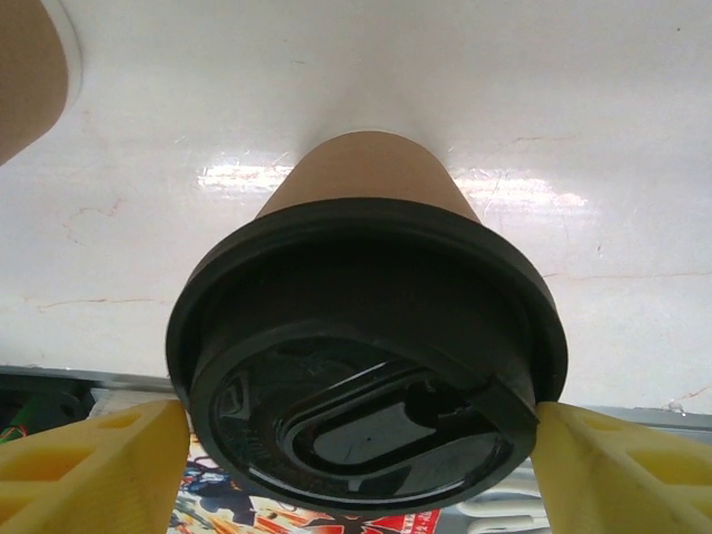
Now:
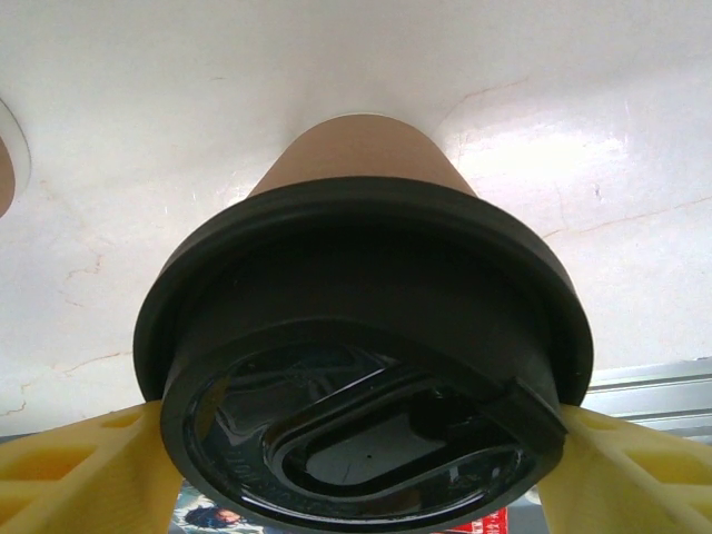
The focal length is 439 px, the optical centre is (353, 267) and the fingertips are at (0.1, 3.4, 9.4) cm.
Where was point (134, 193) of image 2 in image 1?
[172, 151]
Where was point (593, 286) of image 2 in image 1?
[573, 326]
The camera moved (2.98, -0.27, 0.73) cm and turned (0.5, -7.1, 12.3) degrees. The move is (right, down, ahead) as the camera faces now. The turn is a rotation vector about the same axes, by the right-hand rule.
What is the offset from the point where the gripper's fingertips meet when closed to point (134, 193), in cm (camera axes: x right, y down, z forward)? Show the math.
Match in image 1: (172, 151)
Lens distortion: small
With the camera's turn undone = (172, 151) rotated by (-0.5, 7.1, -12.3) degrees = (214, 194)
Disparity in x = 214 - 134 = 80 px
Pixels from centre = 214 - 353 = -139 px
Depth = (focal length * move right - pixels from centre * move ahead) / disparity = (439 * 2.98 - (-139) * 0.73) / 80 = (1308.22 - (-101.47)) / 80 = 1409.69 / 80 = 17.6 cm
Right of the camera = (x - centre x) * depth / focal length = (134 - 353) * 17.6 / 439 = -8.8 cm
Down from the camera = (y - centre y) * depth / focal length = (193 - 267) * 17.6 / 439 = -3.0 cm
From the fingertips = (right, down, depth) - fingertips = (-8.8, -3.0, 17.6) - (0.1, 3.4, 9.4) = (-8.9, -6.4, 8.2) cm
Between the fingers? no
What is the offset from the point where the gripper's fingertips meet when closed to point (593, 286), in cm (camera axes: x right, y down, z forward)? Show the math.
Match in image 1: (573, 326)
Lens distortion: small
With the camera's turn undone = (573, 326) rotated by (-0.5, 7.1, -12.3) degrees = (655, 276)
Disparity in x = 655 - 593 = 62 px
Pixels from centre = 655 - 353 = 302 px
Depth = (focal length * move right - pixels from centre * move ahead) / disparity = (439 * 2.98 - 302 * 0.73) / 62 = (1308.22 - 220.46) / 62 = 1087.76 / 62 = 17.5 cm
Right of the camera = (x - centre x) * depth / focal length = (593 - 353) * 17.5 / 439 = 9.6 cm
Down from the camera = (y - centre y) * depth / focal length = (286 - 267) * 17.5 / 439 = 0.8 cm
From the fingertips = (right, down, depth) - fingertips = (9.6, 0.8, 17.5) - (0.1, 3.4, 9.4) = (9.5, -2.6, 8.1) cm
Between the fingers? no
